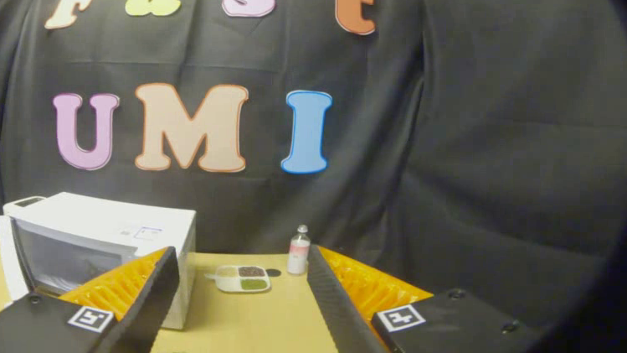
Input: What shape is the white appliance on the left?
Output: It is a rectangular box.
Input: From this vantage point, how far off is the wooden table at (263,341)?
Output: 516 mm
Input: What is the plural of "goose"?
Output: The plural of "goose" is "geese".
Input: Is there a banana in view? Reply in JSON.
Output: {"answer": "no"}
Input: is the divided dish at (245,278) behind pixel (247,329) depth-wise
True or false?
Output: true
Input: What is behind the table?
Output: A black cloth backdrop
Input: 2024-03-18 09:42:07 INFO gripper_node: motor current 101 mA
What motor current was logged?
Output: 101 mA
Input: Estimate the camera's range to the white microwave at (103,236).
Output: 398 mm
